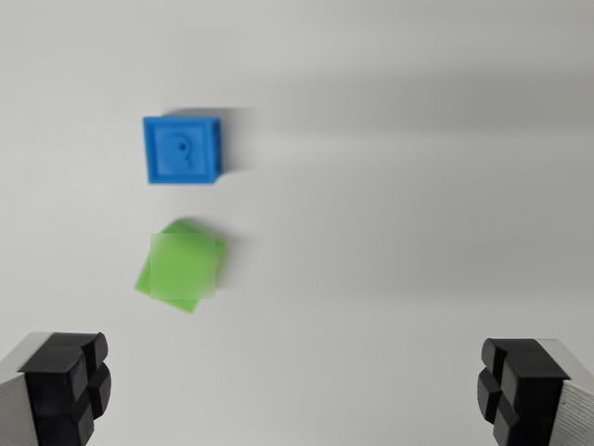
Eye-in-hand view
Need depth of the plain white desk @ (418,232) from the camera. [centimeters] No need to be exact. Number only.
45
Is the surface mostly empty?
Yes, mostly empty.
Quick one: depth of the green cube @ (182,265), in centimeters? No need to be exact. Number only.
40
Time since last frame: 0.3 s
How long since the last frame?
It has been 0.3 s since the last frame.
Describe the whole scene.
A blue block and a green block rest on a plain, pale grey surface, with soft shadows stretching to the right. The green block is turned at an angle and has a blurry square patch over it. Dark gripper fingers show at the lower left and lower right corners.
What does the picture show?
It shows a gripper's view of two coloured blocks on a pale surface.
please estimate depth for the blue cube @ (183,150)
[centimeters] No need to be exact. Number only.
38
